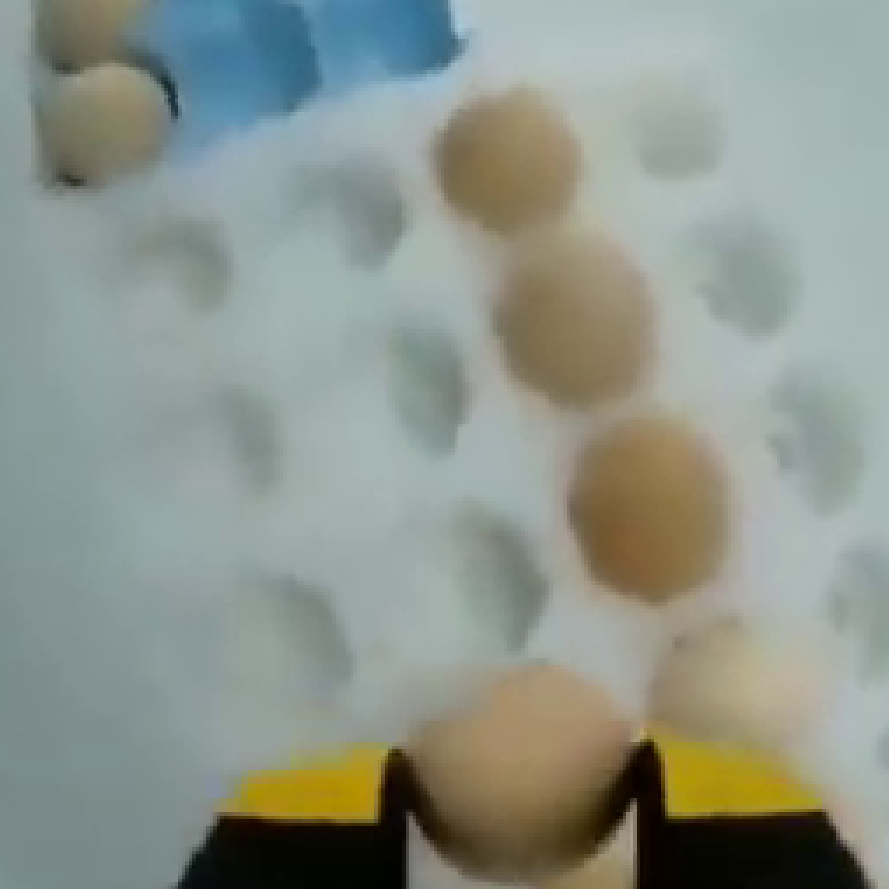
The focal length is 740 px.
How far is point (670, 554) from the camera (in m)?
0.171
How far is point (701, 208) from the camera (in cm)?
21.0
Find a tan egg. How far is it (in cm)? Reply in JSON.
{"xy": [649, 498], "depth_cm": 17.1}
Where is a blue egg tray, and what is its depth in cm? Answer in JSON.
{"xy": [299, 1], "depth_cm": 20.6}
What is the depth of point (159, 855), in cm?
16.8
